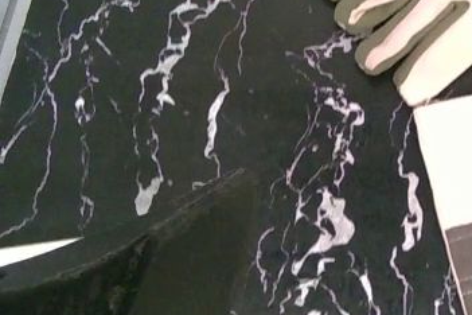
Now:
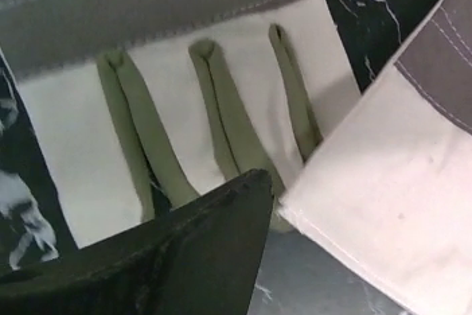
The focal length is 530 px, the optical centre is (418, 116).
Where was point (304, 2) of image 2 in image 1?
out of view
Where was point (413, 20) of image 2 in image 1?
out of view
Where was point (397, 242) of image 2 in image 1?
out of view
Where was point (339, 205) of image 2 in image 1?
out of view
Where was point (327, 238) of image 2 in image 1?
out of view
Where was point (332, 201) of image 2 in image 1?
out of view
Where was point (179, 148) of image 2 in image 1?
out of view
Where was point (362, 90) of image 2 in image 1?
out of view
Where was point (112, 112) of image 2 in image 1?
out of view
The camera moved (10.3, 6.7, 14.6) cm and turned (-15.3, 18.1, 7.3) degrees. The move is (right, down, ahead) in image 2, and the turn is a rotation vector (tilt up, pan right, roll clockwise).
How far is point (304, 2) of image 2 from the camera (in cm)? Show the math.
In image 1: out of view, so can't triangulate
Depth ≈ 26.1 cm
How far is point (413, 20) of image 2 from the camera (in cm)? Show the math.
In image 1: out of view, so can't triangulate
Depth ≈ 28.6 cm
